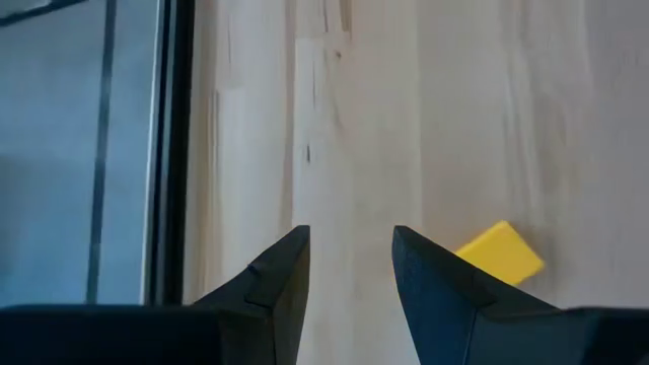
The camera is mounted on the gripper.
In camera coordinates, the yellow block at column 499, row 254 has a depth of 17.4 cm.
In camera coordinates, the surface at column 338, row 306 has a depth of 21.6 cm.
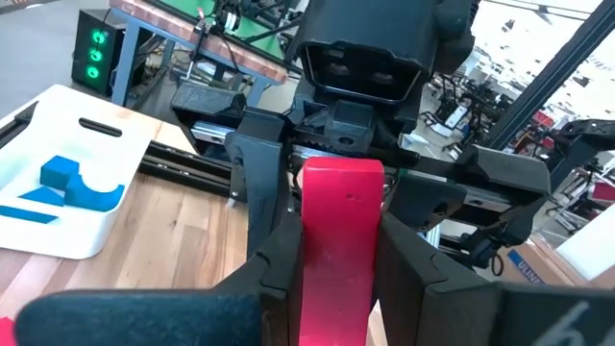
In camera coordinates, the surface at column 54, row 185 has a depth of 39.1 cm.
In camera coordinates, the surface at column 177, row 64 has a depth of 231.2 cm.
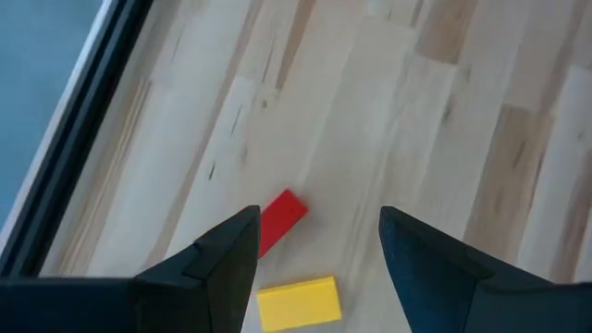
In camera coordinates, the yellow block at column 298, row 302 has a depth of 22.5 cm.
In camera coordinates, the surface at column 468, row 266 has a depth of 6.5 cm.
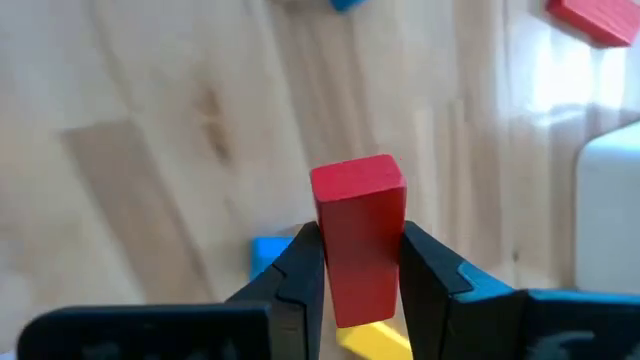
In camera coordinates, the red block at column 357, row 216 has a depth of 8.7 cm.
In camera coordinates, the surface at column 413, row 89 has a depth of 24.2 cm.
